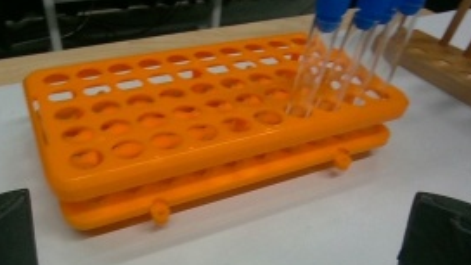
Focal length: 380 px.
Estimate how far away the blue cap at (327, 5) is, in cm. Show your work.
Actual size ≈ 1.4 cm
Endpoints: (317, 1), (343, 11)
Size in the image = √((343 - 317)² + (11 - 1)²) = 28 px
Depth = focal length × actual size / size in the image = 380 × 1.4 / 28 = 19.0 cm
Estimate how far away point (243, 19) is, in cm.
211.3
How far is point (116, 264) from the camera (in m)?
0.210
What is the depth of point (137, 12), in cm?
207.2
